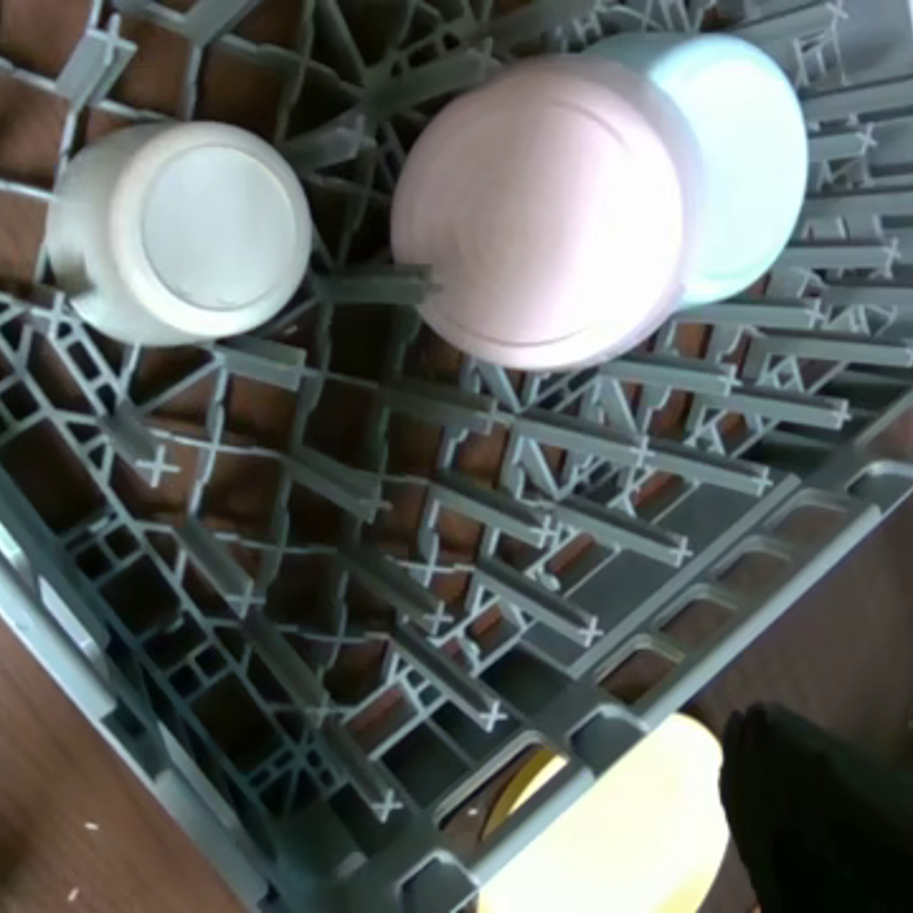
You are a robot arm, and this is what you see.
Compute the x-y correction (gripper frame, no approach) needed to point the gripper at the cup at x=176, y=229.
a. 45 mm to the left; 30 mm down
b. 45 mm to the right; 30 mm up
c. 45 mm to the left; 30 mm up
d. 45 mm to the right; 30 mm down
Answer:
c
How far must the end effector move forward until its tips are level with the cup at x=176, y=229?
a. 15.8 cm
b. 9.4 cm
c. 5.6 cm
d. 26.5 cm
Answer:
a
